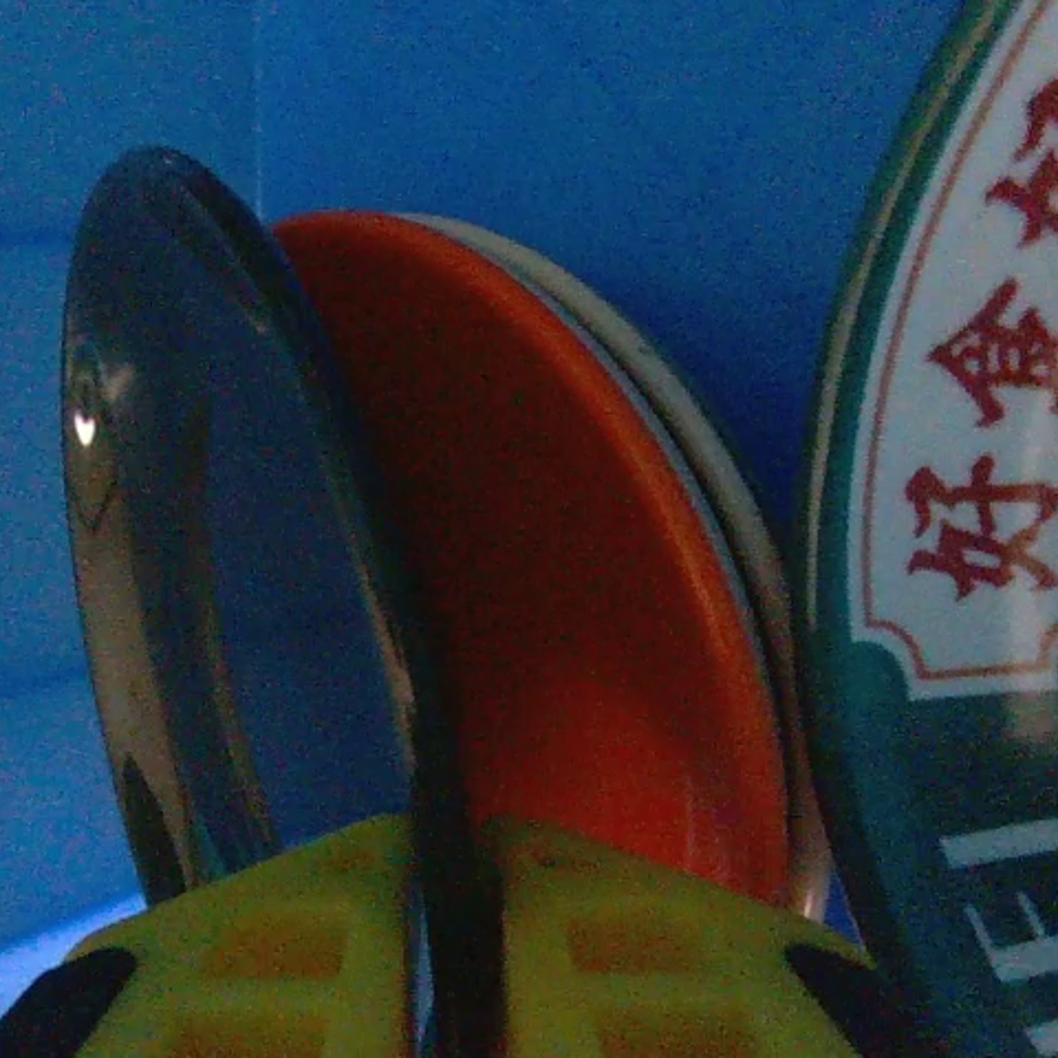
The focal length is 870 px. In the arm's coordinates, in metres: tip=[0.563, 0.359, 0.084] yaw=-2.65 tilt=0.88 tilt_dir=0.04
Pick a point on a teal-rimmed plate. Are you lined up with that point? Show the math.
Teal-rimmed plate: at (999, 441)
Going straight down, the gripper lands at: (591, 795)
Offset right in the image ≈ 0.041 m
Offset up in the image ≈ 0.044 m
Image right, in the arm's axes = (cos(yaw), sin(yaw)) = (cos(-2.65), sin(-2.65)) = (-0.882, -0.472)
Image up, in the arm's axes = (-sin(yaw), cos(yaw)) = (0.472, -0.882)
Move = offset right × image right + offset up × image up = 0.041 × (-0.882, -0.472) + 0.044 × (0.472, -0.882) = (-0.015, -0.058) m
Target = tip + move = (0.563, 0.359) + (-0.015, -0.058) = (0.548, 0.301) m
Length of the move = √((-0.015)² + (-0.058)²) = 0.060 m
Lined up (within 0.02 m)? 0.060 ≥ 0.02, so no
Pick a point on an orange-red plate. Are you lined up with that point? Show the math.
Orange-red plate: at (591, 574)
Going straight down, the gripper lands at: (591, 795)
Offset right in the image ≈ 0.004 m
Offset up in the image ≈ 0.029 m
Image right, in the arm's axes = (cos(yaw), sin(yaw)) = (cos(-2.65), sin(-2.65)) = (-0.882, -0.472)
Image up, in the arm's axes = (-sin(yaw), cos(yaw)) = (0.472, -0.882)
Move = offset right × image right + offset up × image up = 0.004 × (-0.882, -0.472) + 0.029 × (0.472, -0.882) = (0.010, -0.027) m
Target = tip + move = (0.563, 0.359) + (0.010, -0.027) = (0.573, 0.332) m
Length of the move = √(0.010² + (-0.027)²) = 0.029 m
Lined up (within 0.02 m)? 0.029 ≥ 0.02, so no
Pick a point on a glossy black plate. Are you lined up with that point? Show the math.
Glossy black plate: at (206, 596)
Going straight down, the gripper lands at: (591, 795)
Offset right in the image ≈ -0.075 m
Offset up in the image ≈ 0.017 m
Image right, in the arm's axes = (cos(yaw), sin(yaw)) = (cos(-2.65), sin(-2.65)) = (-0.882, -0.472)
Image up, in the arm's axes = (-sin(yaw), cos(yaw)) = (0.472, -0.882)
Move = offset right × image right + offset up × image up = -0.075 × (-0.882, -0.472) + 0.017 × (0.472, -0.882) = (0.074, 0.020) m
Target = tip + move = (0.563, 0.359) + (0.074, 0.020) = (0.637, 0.379) m
Length of the move = √(0.074² + 0.020²) = 0.077 m
Lined up (within 0.02 m)? 0.077 ≥ 0.02, so no
